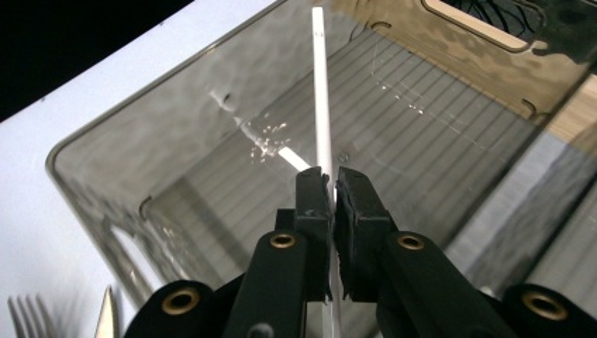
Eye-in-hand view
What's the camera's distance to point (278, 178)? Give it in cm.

The depth is 21.4 cm.

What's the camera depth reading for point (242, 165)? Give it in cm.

Looks like 22.1 cm.

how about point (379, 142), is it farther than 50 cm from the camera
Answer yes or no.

no

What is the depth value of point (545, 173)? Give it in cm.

It's roughly 19.7 cm from the lens.

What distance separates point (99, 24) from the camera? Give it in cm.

Depth: 29.7 cm.

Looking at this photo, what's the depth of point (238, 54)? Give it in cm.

I'd estimate 18.9 cm.

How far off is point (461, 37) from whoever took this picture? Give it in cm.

23.1 cm from the camera.

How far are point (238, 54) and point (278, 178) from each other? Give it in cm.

~8.5 cm

